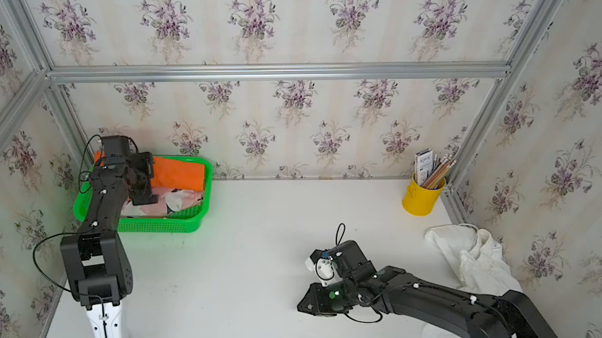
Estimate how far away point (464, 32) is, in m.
0.920
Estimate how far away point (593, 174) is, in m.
0.774
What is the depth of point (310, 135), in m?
1.159
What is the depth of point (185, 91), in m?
1.047
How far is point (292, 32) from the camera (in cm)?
91.6
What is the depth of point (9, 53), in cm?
84.1
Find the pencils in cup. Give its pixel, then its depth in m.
(431, 169), 1.092 m
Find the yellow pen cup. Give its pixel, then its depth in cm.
(418, 200), 111.9 cm
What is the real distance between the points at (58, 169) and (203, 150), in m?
0.418
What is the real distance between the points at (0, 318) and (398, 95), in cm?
114.2
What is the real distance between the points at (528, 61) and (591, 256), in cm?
50.0
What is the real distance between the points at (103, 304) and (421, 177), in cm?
91.1
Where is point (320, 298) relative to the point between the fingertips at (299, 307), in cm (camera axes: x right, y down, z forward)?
3.6, -4.2, -9.1
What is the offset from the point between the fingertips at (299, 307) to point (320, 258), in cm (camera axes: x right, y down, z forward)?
4.3, -12.0, -4.3
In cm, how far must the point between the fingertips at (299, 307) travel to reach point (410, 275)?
31.0
